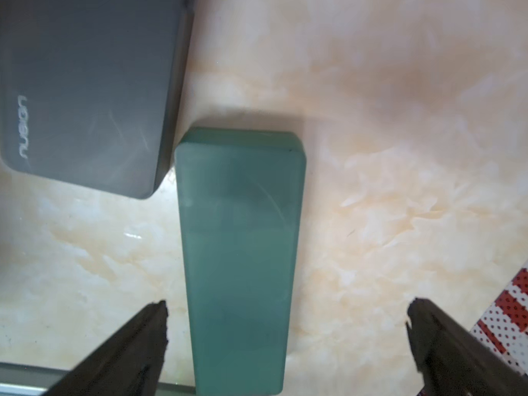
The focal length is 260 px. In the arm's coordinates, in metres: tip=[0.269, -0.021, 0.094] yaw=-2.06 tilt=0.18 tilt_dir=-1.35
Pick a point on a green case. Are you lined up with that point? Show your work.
Green case: at (242, 252)
Spot straight below the gripper: (273, 233)
Gap right in the picture ≈ -0.018 m
Gap up in the picture ≈ -0.012 m
Picture right, in the arm's axes = (cos(yaw), sin(yaw)) = (cos(-2.06), sin(-2.06)) = (-0.470, -0.883)
Picture up, in the arm's axes = (-sin(yaw), cos(yaw)) = (0.883, -0.470)
Move = gap right * picture right + gap up * picture up = -0.018 * (-0.470, -0.883) + (-0.012) * (0.883, -0.470) = (-0.002, 0.022) m
New position = tip + move = (0.269, -0.021) + (-0.002, 0.022) = (0.267, 0.001) m
Distance to move = sqrt((-0.002)^2 + 0.022^2) = 0.022 m
Lined up (within 0.02 m)? 0.022 >= 0.02, so no
